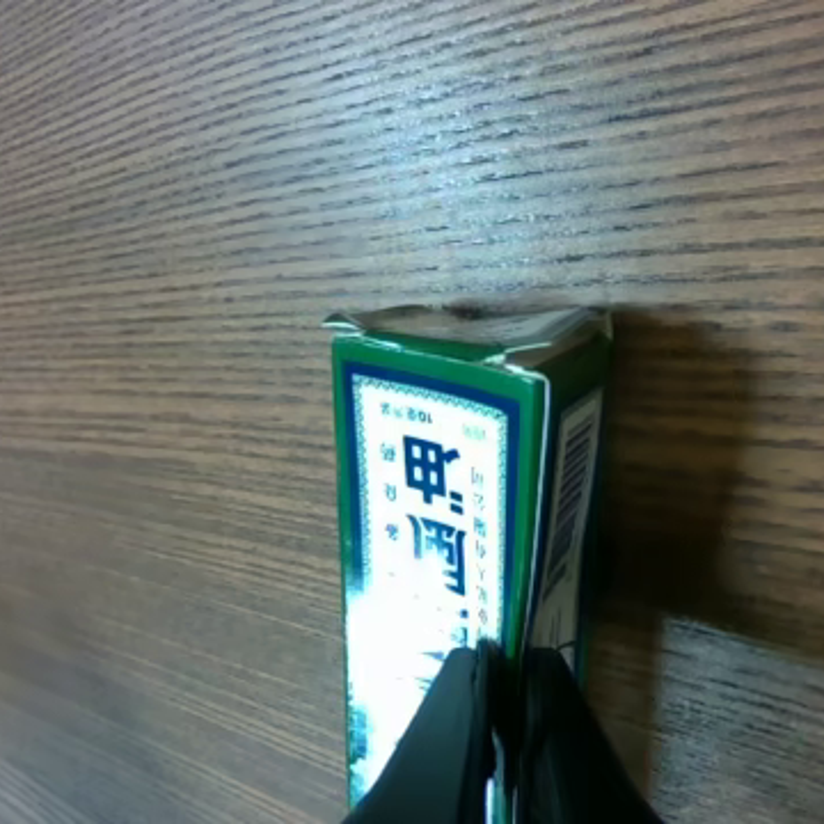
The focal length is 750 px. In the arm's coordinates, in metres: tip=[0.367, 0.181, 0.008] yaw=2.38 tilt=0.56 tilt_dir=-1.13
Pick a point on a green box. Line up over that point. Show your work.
Green box: at (447, 516)
Going straight down, the gripper lands at: (571, 619)
Error right in the picture: about -0.006 m
Error up in the picture: about 0.023 m
Picture right, in the arm's axes = (cos(yaw), sin(yaw)) = (cos(2.38), sin(2.38)) = (-0.724, 0.690)
Picture up, in the arm's axes = (-sin(yaw), cos(yaw)) = (-0.690, -0.724)
Move = error right * picture right + error up * picture up = -0.006 * (-0.724, 0.690) + 0.023 * (-0.690, -0.724) = (-0.012, -0.021) m
Goal = tip + move = (0.367, 0.181) + (-0.012, -0.021) = (0.355, 0.160) m
Length of the move = sqrt((-0.012)^2 + (-0.021)^2) = 0.024 m
Lined up already (within 0.02 m)? 0.024 >= 0.02, so no
